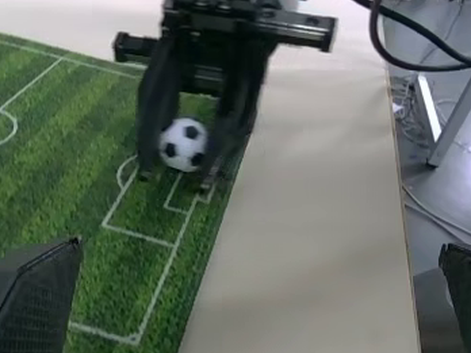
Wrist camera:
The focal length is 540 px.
How far does the ball at <183, 144> lie from the point of view of this shot? Answer in inches. Roughly is fine. Return JSON.
=> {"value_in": 8}
